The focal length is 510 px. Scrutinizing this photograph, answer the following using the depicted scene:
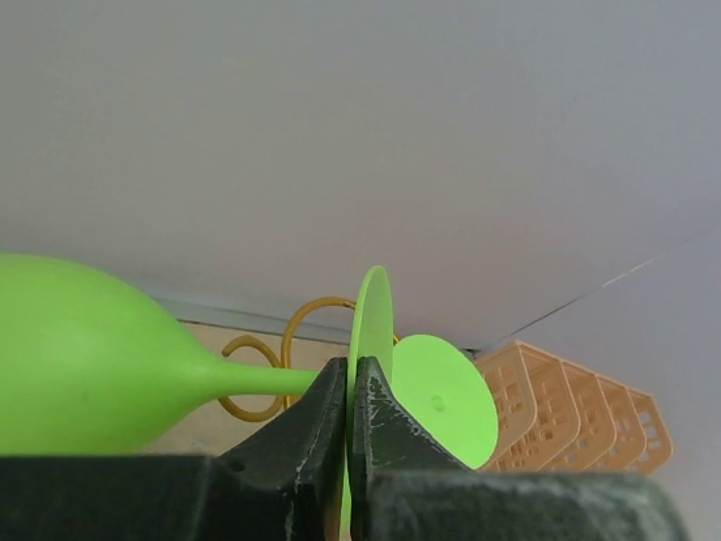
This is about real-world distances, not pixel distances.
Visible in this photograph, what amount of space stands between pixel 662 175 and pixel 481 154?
10.13 inches

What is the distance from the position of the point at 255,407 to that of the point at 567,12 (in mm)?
495

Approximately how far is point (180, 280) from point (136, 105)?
0.241 metres

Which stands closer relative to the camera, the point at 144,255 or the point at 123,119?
the point at 123,119

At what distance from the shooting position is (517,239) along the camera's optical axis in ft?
2.139

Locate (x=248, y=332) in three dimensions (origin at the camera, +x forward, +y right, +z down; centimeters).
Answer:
(64.4, -14.0, 7.8)

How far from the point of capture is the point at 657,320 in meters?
0.764

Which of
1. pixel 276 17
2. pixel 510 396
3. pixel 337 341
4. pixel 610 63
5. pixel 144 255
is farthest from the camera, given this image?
pixel 337 341

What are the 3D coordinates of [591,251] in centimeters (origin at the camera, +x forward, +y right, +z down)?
(72.3, 33.5, -2.7)

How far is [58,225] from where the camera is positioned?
1.544ft

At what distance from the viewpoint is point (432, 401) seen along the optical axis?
25.8 cm

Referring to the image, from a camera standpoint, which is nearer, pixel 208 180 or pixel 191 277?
pixel 208 180

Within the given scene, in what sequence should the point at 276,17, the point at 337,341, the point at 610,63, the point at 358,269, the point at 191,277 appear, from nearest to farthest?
the point at 276,17, the point at 610,63, the point at 191,277, the point at 358,269, the point at 337,341

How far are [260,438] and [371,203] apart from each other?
0.456 m

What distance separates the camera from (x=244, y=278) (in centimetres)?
60.5

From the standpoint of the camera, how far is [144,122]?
395mm

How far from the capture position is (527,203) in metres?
0.587

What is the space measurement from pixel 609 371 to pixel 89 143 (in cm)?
77.9

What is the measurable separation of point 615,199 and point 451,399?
1.533 ft

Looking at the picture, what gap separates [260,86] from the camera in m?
0.387

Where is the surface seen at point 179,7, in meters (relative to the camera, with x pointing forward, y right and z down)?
(0.327, -0.114, -0.166)

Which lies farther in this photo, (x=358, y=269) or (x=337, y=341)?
(x=337, y=341)

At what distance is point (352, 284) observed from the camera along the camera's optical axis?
0.663m
